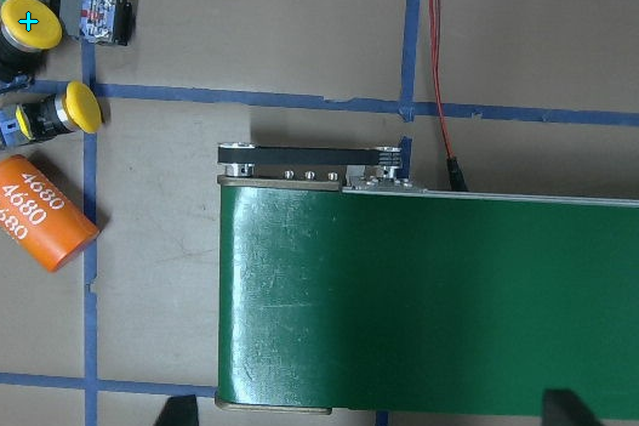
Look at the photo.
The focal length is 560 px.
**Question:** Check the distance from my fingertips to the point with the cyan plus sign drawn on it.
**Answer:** 339 millimeters

